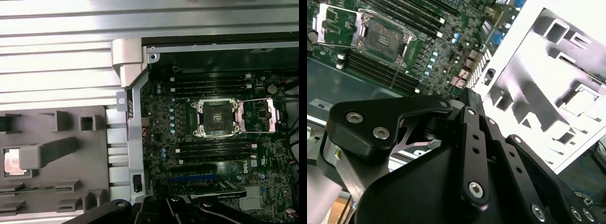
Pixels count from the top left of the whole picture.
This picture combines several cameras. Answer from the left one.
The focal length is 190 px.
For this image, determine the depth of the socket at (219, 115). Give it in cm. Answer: I'd say 36.4 centimeters.
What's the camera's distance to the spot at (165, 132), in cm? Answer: About 36.3 centimeters.
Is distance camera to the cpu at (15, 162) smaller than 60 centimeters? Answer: yes
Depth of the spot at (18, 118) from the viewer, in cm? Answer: It's 37.1 centimeters away.
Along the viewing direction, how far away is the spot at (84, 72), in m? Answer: Estimated at 0.381 meters.
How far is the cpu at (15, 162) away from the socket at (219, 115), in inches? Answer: approx 16.0 inches
